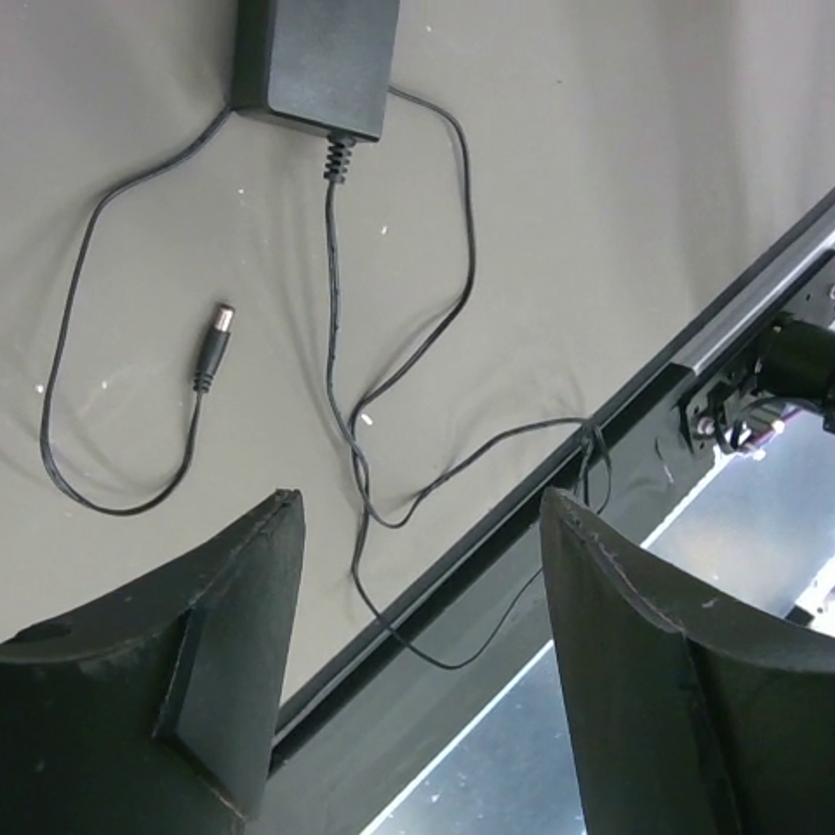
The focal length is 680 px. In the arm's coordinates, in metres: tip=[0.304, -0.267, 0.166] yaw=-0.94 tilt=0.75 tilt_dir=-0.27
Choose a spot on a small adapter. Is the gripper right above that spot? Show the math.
Small adapter: pixel (312, 60)
Where the gripper would land: (192, 334)
Offset right in the picture ≈ 0.038 m
Offset up in the picture ≈ 0.094 m
Picture right, in the arm's axes = (cos(yaw), sin(yaw)) = (cos(-0.94), sin(-0.94)) = (0.590, -0.808)
Picture up, in the arm's axes = (-sin(yaw), cos(yaw)) = (0.808, 0.590)
Move = offset right × picture right + offset up × picture up = 0.038 × (0.590, -0.808) + 0.094 × (0.808, 0.590) = (0.098, 0.025) m
Target = tip + move = (0.304, -0.267) + (0.098, 0.025) = (0.402, -0.242) m
Distance to move = √(0.098² + 0.025²) = 0.101 m
Lined up (within 0.02 m)? 0.101 ≥ 0.02, so no
